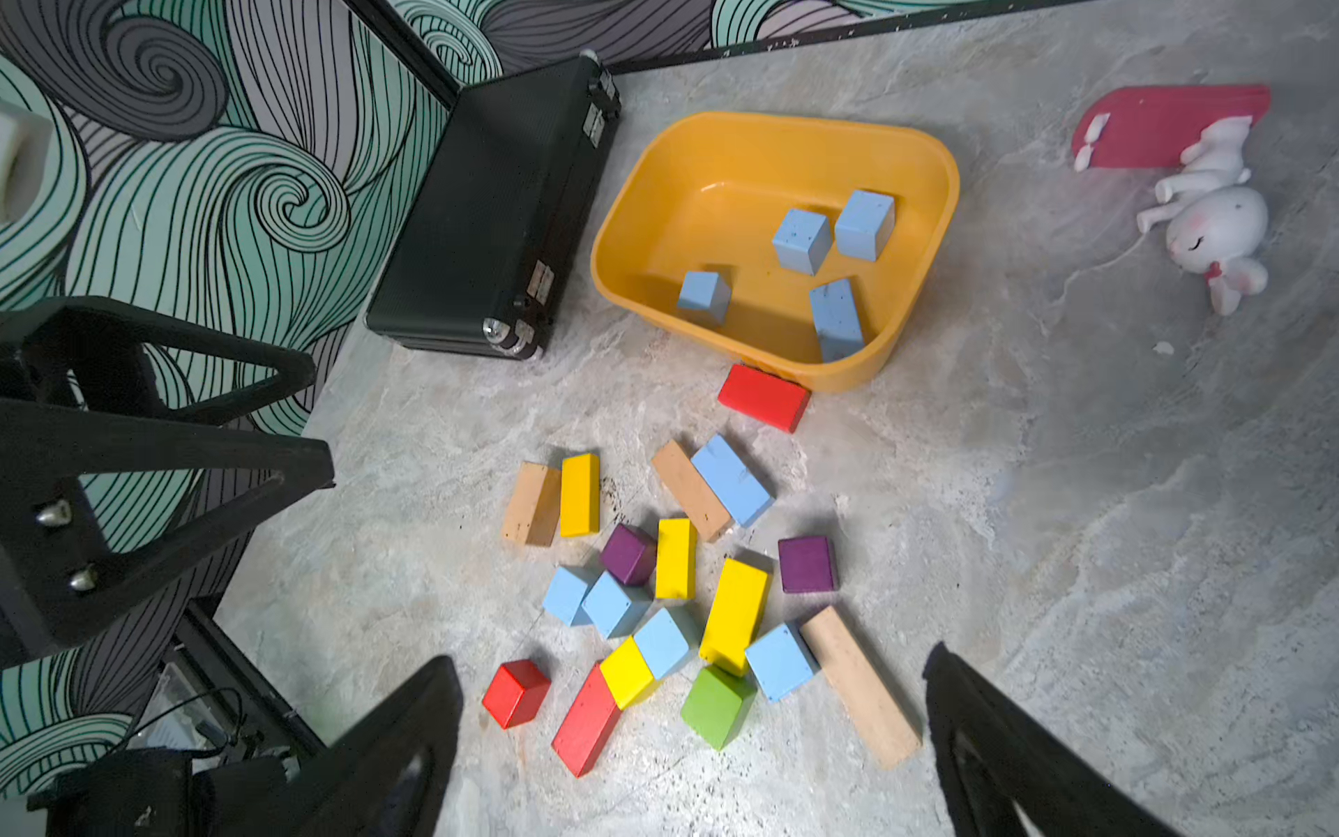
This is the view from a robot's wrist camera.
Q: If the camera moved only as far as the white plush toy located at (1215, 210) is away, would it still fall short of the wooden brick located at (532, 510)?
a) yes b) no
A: a) yes
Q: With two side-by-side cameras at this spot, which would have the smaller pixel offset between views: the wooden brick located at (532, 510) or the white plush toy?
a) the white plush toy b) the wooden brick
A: b) the wooden brick
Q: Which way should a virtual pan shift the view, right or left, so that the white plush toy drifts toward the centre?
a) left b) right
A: b) right
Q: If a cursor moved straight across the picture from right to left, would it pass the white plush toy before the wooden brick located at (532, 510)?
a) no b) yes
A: b) yes
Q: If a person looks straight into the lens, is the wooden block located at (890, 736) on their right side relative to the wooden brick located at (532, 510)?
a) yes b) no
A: b) no
